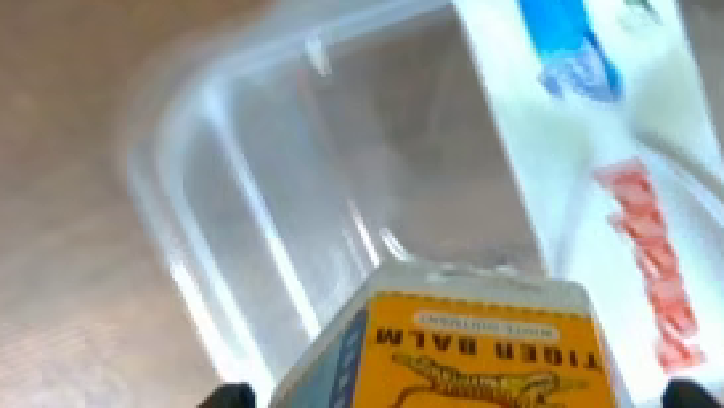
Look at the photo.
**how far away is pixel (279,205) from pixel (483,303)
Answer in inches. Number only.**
7.0

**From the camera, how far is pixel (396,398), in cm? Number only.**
7.6

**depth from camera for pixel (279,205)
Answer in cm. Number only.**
26.3

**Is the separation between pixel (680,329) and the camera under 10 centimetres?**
No.

